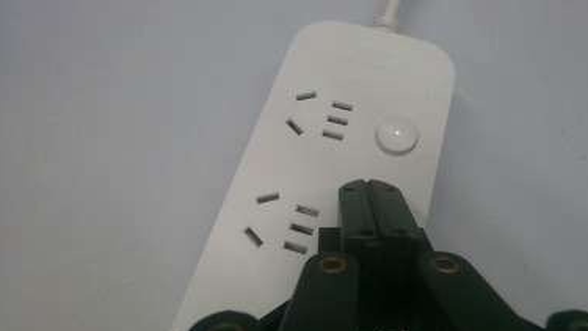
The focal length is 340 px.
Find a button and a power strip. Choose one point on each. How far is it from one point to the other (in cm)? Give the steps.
Button: at (397, 135), depth ~ 12.1 cm
Power strip: at (350, 126), depth ~ 12.4 cm
Difference in the image plane ~ 1.7 cm
Depth difference = 12.4 - 12.1 = 0.3 cm
Total distance = sqrt(difference in the image plane**2 + depth difference**2) = sqrt(1.7**2 + 0.3**2) = 1.7 cm
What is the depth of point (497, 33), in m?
0.179
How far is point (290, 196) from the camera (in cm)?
11.5
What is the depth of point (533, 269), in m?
0.137
